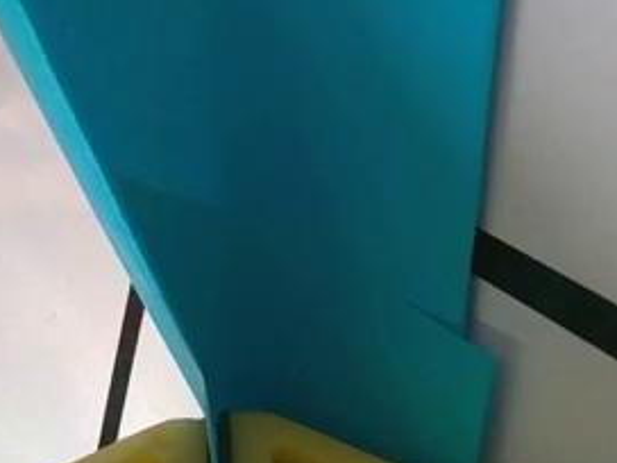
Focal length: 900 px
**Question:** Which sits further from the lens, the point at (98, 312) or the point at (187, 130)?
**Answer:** The point at (98, 312)

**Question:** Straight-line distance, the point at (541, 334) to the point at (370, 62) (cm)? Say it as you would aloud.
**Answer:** Three centimetres

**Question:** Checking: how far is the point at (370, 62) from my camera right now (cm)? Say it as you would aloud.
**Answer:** Eight centimetres

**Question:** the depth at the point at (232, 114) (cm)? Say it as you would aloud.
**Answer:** Eight centimetres

